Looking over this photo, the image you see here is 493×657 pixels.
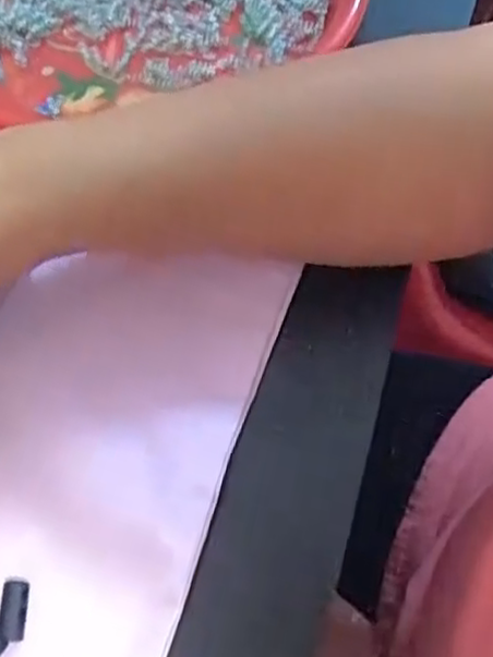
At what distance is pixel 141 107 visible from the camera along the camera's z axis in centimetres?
27.1

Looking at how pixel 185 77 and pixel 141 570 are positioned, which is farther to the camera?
pixel 185 77

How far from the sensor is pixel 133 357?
11.29 inches

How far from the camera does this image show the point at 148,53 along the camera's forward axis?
0.369 metres

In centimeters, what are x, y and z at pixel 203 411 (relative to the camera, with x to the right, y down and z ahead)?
(-1.6, 3.1, 28.7)

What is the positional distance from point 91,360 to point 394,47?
0.553 ft

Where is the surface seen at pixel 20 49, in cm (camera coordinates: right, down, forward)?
(-11.6, -14.2, 37.1)

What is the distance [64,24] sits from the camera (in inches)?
14.83

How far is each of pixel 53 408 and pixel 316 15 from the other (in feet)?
0.783

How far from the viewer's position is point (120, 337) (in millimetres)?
287

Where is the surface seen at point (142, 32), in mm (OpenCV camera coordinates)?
(-54, -152, 374)

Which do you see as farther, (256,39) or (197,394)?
(256,39)

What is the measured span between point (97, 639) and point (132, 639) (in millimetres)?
12

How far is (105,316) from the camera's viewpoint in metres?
0.286

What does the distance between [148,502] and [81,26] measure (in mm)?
246

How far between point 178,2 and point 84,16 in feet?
0.163

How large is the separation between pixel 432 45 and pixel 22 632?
26.2cm

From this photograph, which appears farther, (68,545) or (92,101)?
(92,101)

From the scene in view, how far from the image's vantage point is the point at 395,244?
11.96 inches

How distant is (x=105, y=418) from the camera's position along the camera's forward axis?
0.924ft

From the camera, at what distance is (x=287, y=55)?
1.203 feet
